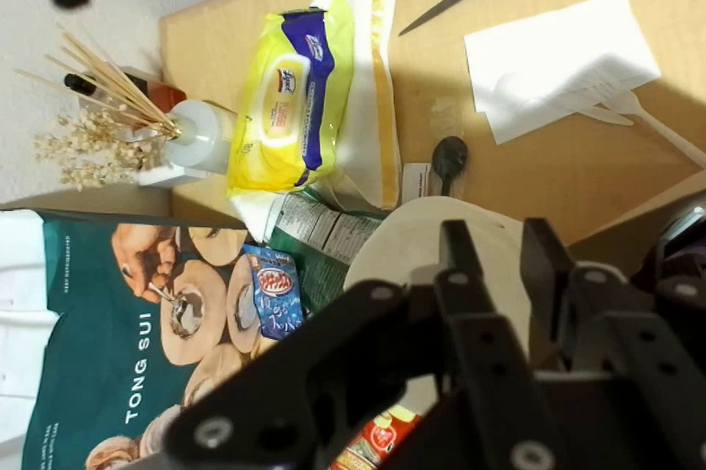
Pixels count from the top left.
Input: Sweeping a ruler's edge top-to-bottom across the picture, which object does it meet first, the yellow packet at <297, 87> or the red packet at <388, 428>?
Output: the yellow packet
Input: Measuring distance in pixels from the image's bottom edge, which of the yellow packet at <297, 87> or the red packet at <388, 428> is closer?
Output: the red packet
